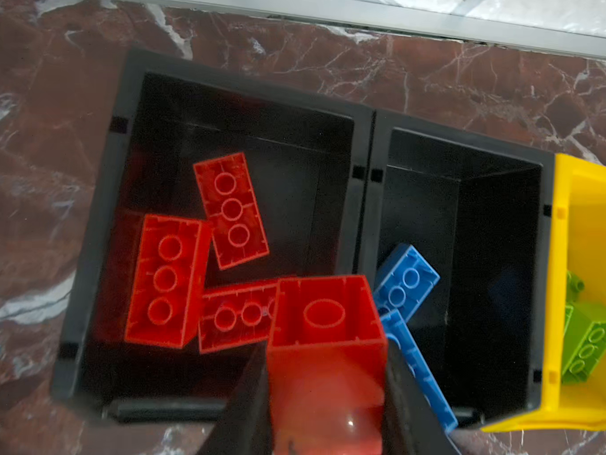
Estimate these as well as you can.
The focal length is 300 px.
Input: If you stuck a marker halfway between the blue studded plastic brick at pixel 397,323 and the small red plastic brick at pixel 222,175, which side of the marker would the blue studded plastic brick at pixel 397,323 be on, left or right?
Output: right
Input: Is the blue studded plastic brick at pixel 397,323's pixel x-coordinate less than half the image width?
Output: no
Input: If the picture were rotated 90 degrees clockwise, would the small red plastic brick at pixel 222,175 appear below or above the green lego at pixel 593,329?
Output: above
Input: Does a rightward nudge carry the green lego at pixel 593,329 toward the centre or away from the centre of the image?
Output: away from the centre
